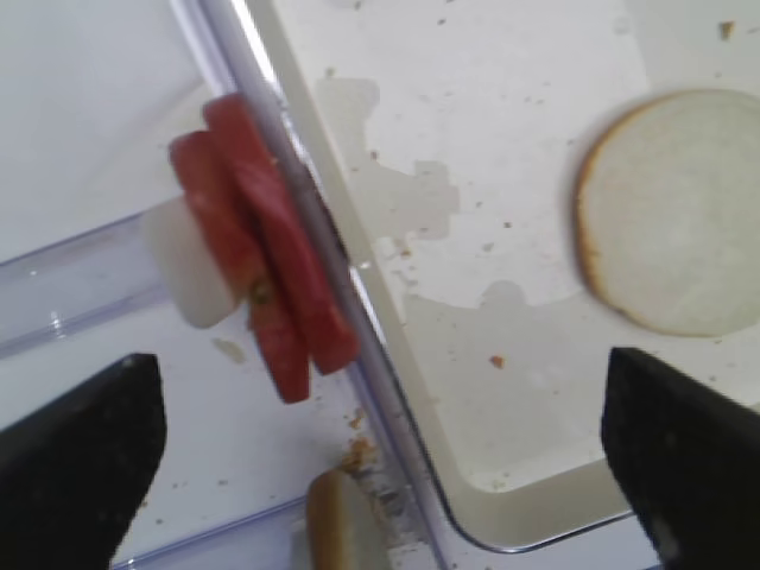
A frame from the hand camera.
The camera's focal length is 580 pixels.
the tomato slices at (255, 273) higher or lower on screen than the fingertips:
higher
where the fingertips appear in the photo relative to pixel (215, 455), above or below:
above
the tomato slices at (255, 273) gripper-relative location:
3.7cm left / 0.3cm up / 5.6cm forward
